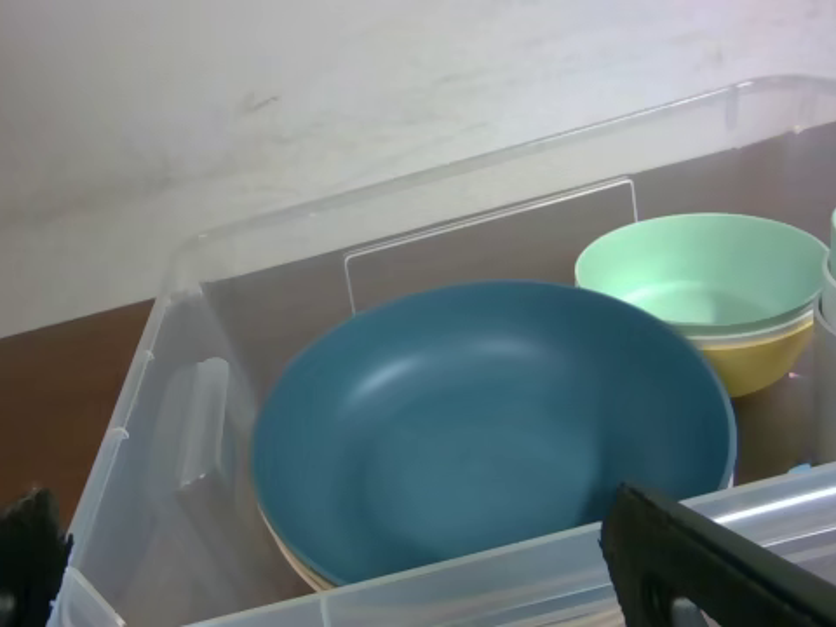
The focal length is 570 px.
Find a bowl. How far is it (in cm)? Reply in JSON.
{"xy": [695, 276], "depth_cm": 36.0}
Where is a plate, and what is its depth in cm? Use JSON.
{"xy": [479, 434], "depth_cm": 29.6}
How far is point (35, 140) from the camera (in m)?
0.567
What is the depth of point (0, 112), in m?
0.554
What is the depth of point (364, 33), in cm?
53.2
